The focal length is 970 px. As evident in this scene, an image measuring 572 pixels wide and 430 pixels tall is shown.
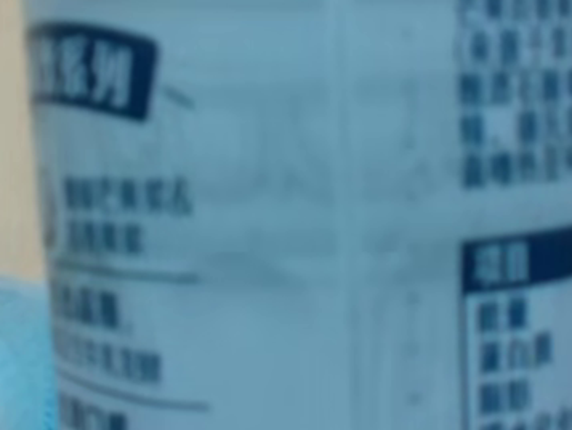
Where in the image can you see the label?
(330, 244)

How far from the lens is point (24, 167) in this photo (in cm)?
35.0

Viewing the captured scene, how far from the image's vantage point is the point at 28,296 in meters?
0.20

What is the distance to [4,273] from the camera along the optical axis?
0.33 metres

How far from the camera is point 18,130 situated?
35.8cm

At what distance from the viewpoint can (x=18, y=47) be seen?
374 mm
